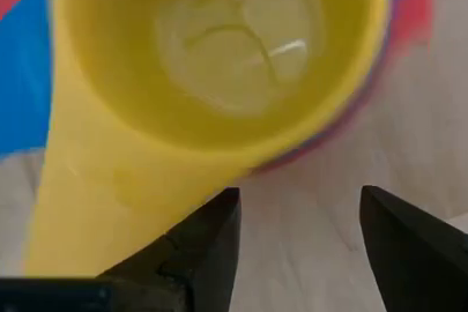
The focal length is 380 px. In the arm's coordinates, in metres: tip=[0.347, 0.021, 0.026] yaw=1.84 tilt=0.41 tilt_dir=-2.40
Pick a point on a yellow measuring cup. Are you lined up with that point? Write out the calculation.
Yellow measuring cup: pixel (218, 21)
Where the gripper would land: (306, 187)
Offset right in the image ≈ -0.028 m
Offset up in the image ≈ 0.057 m
Image right, in the arm's axes = (cos(yaw), sin(yaw)) = (cos(1.84), sin(1.84)) = (-0.266, 0.964)
Image up, in the arm's axes = (-sin(yaw), cos(yaw)) = (-0.964, -0.266)
Move = offset right × image right + offset up × image up = -0.028 × (-0.266, 0.964) + 0.057 × (-0.964, -0.266) = (-0.047, -0.042) m
Target = tip + move = (0.347, 0.021) + (-0.047, -0.042) = (0.300, -0.021) m
Distance to move = √((-0.047)² + (-0.042)²) = 0.063 m
Lined up (within 0.02 m)? 0.063 ≥ 0.02, so no
